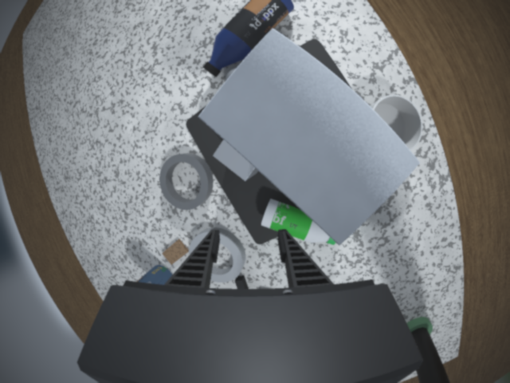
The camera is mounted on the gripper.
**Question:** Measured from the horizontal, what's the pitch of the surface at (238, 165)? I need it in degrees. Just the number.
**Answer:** 0

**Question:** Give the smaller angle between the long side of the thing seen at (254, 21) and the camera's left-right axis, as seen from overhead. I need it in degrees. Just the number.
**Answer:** 48

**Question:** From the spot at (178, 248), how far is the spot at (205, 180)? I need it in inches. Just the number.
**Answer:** 6.9

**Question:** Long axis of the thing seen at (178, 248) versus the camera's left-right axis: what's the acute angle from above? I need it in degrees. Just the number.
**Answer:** 40

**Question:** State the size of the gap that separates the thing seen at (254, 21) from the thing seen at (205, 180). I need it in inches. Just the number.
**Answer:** 5.7

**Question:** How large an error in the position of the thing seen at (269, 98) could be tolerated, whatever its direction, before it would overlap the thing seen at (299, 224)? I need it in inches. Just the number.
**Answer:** 2.2

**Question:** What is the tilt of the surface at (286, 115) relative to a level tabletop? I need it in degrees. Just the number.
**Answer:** 0

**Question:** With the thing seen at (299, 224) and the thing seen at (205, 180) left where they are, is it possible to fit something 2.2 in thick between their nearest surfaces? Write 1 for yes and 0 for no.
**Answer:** 1

